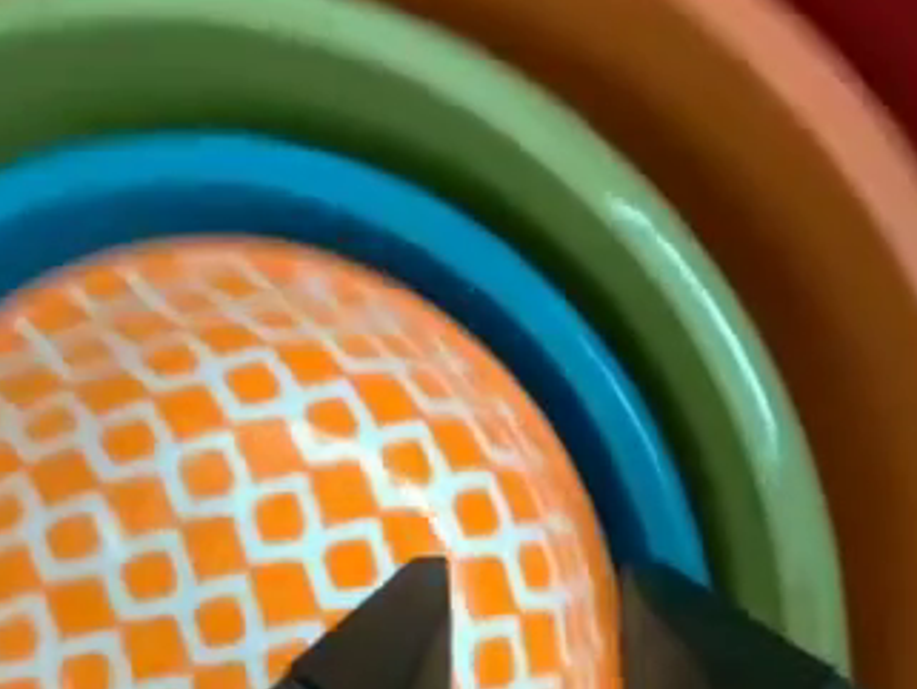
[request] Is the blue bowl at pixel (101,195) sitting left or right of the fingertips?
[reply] Should be left.
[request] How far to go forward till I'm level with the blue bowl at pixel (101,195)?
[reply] The blue bowl at pixel (101,195): 56 mm.
